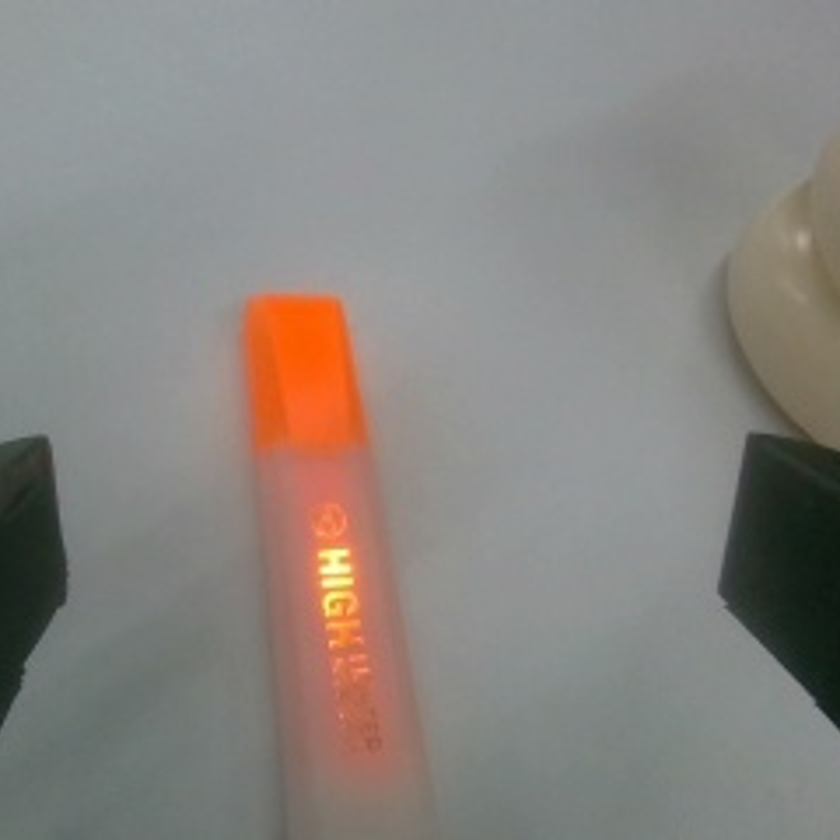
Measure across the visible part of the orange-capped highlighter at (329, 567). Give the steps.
Actual size ≈ 2.3 cm
Edge pixels: (268, 573), (386, 562)
Size in pixels = √((386 − 268)² + (573 − 562)²) = 119 px
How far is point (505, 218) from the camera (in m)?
0.22
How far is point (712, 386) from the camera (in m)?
0.20
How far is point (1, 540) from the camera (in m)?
0.08
